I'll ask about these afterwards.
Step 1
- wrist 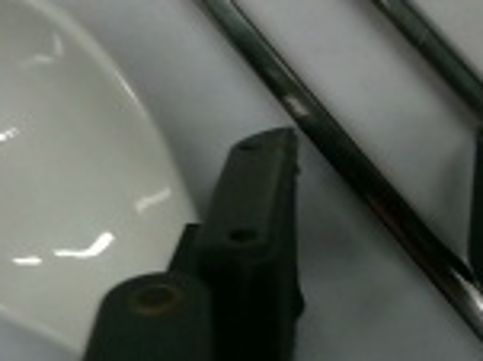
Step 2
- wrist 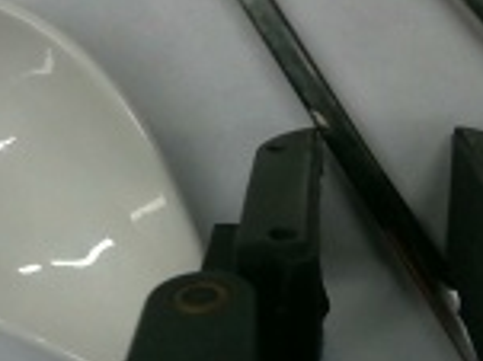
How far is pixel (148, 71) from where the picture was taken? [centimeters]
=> roughly 10.8 cm
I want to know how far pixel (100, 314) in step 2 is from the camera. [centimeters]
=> roughly 10.3 cm
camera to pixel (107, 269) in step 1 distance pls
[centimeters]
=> roughly 10.2 cm
